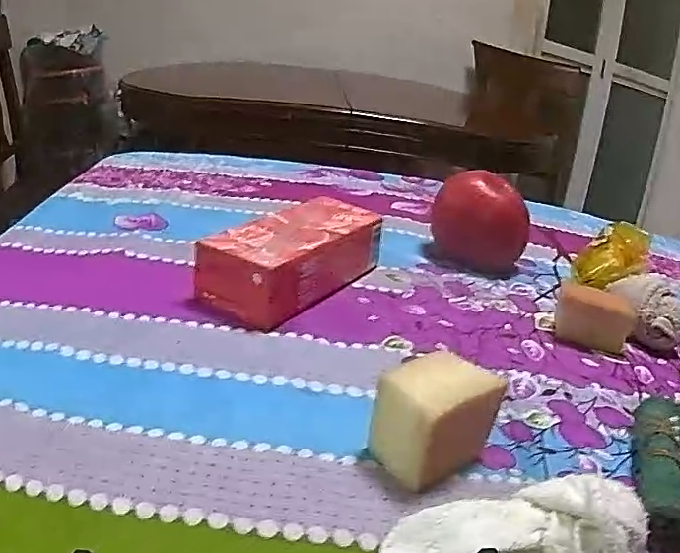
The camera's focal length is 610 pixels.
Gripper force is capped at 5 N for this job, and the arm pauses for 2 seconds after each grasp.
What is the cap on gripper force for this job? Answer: The gripper force is capped at 5 N.
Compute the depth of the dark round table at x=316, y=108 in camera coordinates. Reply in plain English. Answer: The dark round table at x=316, y=108 sits about 118.8cm away.
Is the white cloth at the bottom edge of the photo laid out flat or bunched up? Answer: Bunched up
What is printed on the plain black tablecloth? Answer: It isn't plain black; it's multicoloured and patterned.
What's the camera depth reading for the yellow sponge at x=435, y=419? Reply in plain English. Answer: Its depth is about 22.4cm.
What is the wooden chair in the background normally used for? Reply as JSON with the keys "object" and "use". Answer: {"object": "chair", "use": "sitting on"}
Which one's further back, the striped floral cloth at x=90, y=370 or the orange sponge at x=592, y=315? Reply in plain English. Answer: My answer is the orange sponge.
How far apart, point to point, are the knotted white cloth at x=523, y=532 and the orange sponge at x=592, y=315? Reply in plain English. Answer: Roughly 22.0cm.
